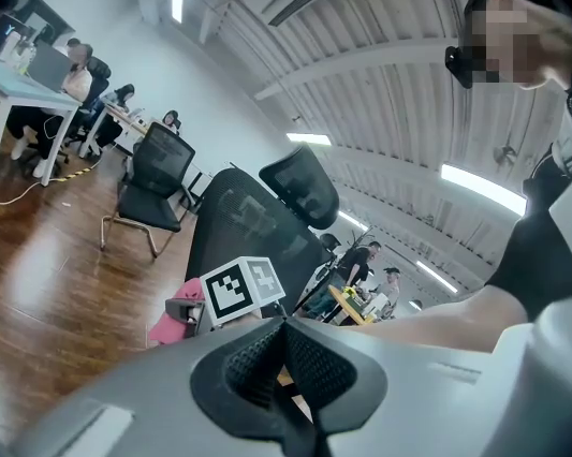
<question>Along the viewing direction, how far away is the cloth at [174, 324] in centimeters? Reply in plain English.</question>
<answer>That's 20 centimetres.</answer>
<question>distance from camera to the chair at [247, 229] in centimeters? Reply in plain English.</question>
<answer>38 centimetres, roughly.</answer>
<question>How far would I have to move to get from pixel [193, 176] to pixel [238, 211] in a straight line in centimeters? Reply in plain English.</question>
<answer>About 324 centimetres apart.</answer>
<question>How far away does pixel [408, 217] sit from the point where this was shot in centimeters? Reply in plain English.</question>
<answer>I'd say 317 centimetres.</answer>
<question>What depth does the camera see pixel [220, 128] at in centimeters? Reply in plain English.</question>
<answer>It's roughly 305 centimetres from the lens.</answer>
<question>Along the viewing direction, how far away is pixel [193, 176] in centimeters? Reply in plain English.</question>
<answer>291 centimetres from the camera.</answer>
